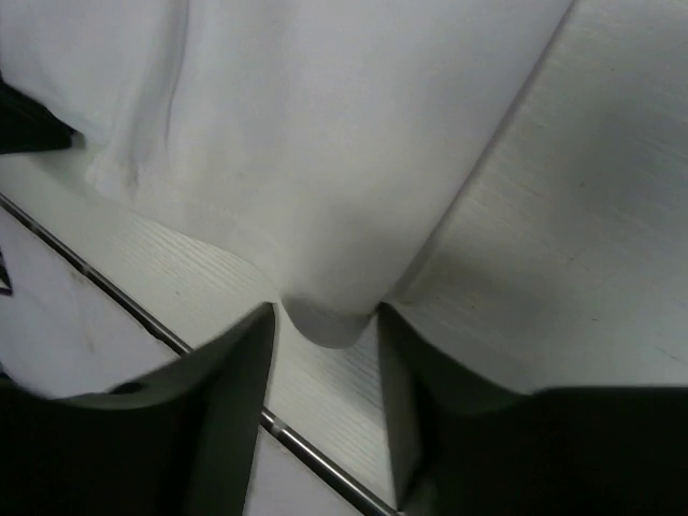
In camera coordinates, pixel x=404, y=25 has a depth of 107 millimeters.
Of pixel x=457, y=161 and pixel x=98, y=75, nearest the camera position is pixel x=457, y=161.
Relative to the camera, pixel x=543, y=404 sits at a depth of 33 millimeters.
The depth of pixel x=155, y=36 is 151 millimeters.
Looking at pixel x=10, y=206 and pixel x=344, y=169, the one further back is pixel x=10, y=206.
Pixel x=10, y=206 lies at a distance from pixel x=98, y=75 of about 175 millimeters.
